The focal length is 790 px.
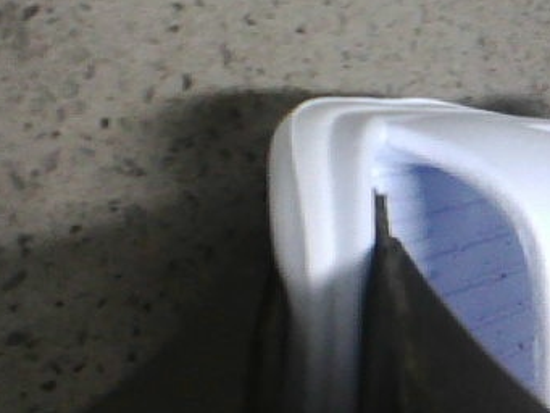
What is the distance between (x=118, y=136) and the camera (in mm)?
138

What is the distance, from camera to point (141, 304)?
0.451 ft

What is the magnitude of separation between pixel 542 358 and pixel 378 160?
0.149 ft

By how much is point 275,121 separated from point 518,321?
0.063 metres

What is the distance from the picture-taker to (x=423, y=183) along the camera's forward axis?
15.6cm

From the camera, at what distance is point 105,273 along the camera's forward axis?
0.134m

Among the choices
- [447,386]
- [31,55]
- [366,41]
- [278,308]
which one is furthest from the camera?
[366,41]

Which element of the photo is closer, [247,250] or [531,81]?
[247,250]

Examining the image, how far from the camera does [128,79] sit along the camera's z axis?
140 millimetres

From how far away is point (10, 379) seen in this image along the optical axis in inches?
4.85

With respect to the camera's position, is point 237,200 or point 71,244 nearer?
point 71,244

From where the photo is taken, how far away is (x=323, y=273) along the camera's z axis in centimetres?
11.3

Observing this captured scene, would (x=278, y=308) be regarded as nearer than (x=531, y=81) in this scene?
Yes

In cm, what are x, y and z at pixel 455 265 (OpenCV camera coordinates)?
(3.7, 1.2, 16.2)

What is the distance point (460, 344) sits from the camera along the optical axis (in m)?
0.090

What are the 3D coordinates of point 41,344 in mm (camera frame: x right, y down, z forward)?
(-35, 20, 126)

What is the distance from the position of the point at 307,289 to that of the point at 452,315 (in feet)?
0.074

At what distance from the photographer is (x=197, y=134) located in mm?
148

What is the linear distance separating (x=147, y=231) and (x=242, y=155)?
0.025 m

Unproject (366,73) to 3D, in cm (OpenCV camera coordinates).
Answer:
(2.1, -3.0, 17.9)

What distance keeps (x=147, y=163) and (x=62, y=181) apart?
0.052ft

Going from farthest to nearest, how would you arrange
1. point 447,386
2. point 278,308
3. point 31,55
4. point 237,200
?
point 237,200 > point 31,55 > point 278,308 > point 447,386

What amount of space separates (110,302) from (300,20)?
0.237ft
